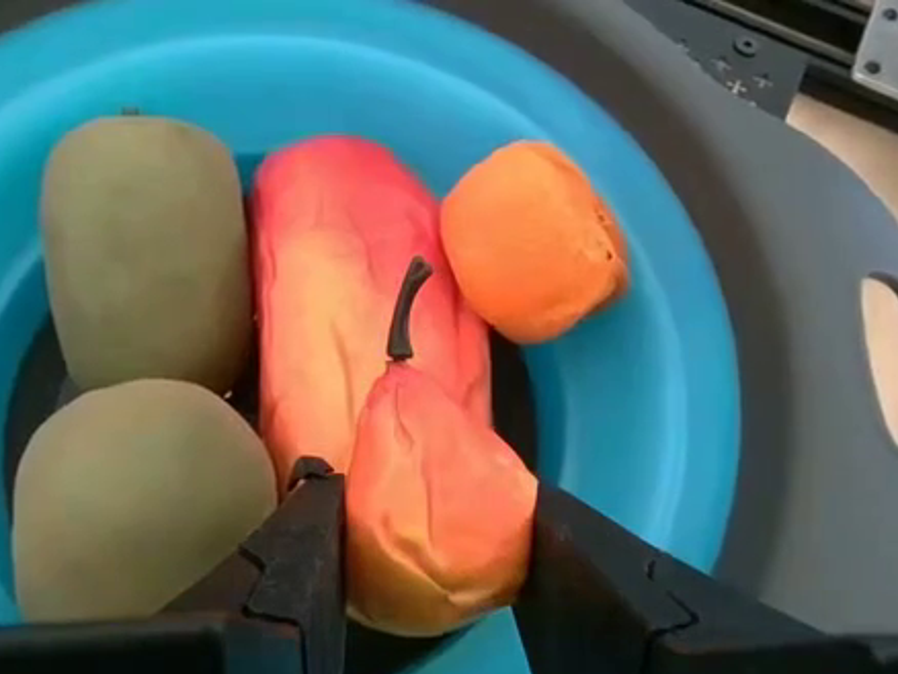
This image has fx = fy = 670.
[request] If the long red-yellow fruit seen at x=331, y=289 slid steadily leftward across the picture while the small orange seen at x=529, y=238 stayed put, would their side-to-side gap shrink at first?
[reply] No.
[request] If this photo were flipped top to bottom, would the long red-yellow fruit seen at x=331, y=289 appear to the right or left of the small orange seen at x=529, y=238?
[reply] Left.
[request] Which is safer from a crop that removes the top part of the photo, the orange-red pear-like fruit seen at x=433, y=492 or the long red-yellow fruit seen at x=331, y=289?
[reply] The orange-red pear-like fruit.
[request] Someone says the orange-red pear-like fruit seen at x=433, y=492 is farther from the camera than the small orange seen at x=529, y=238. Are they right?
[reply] No.
